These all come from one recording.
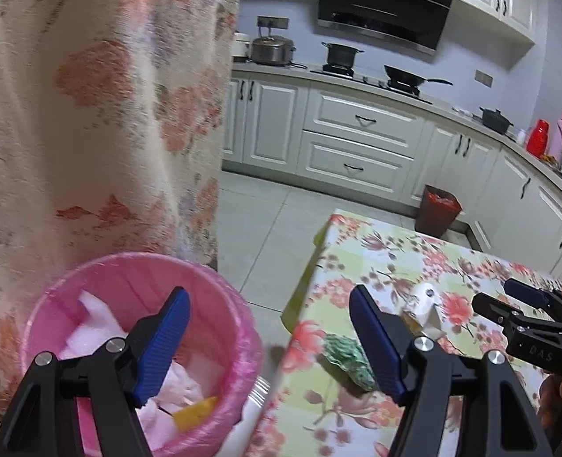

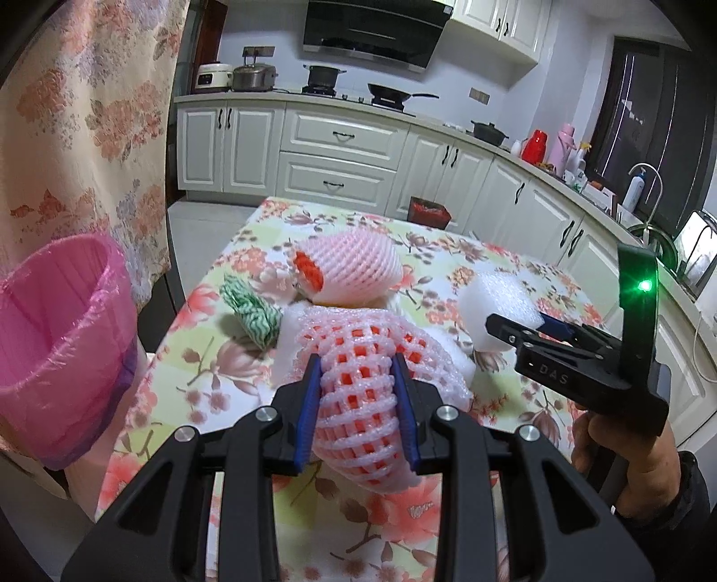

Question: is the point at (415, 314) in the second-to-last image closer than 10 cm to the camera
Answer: no

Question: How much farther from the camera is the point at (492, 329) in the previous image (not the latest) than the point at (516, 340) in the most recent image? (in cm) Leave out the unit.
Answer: 15.3

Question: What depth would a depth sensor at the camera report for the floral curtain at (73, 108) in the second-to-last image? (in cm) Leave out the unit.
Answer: 17.9

